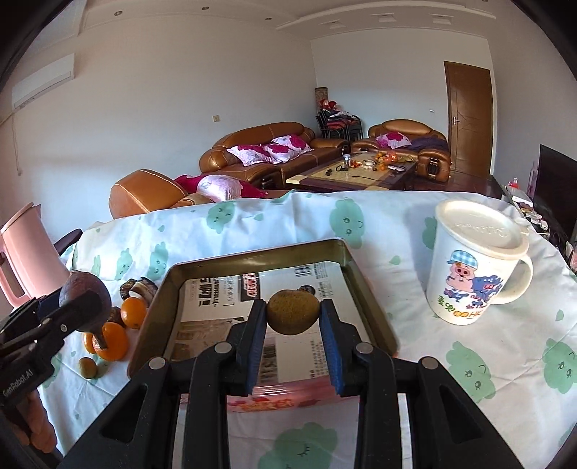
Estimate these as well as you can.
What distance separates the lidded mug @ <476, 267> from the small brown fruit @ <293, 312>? ~0.141 meters
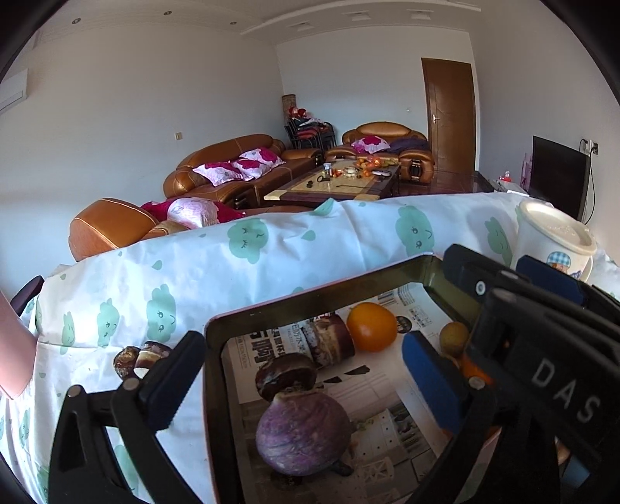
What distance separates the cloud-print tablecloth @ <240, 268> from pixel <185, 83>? ~3.161 meters
